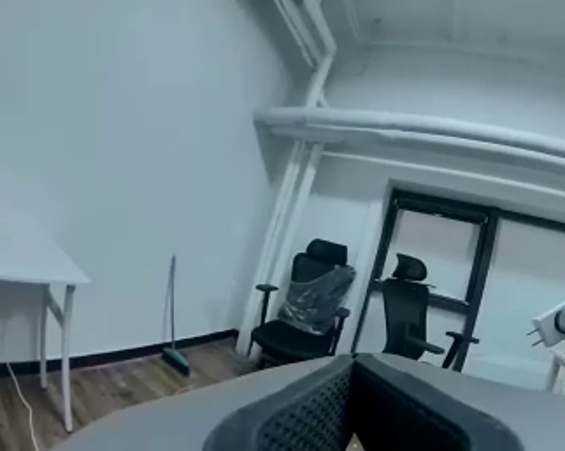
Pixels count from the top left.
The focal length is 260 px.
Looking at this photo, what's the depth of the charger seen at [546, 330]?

17.6cm

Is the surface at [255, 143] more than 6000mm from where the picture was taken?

No

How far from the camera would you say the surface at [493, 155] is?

143.8cm

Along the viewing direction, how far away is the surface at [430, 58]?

199.0cm

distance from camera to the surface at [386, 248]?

234.2cm

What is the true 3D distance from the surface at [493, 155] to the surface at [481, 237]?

81.6cm

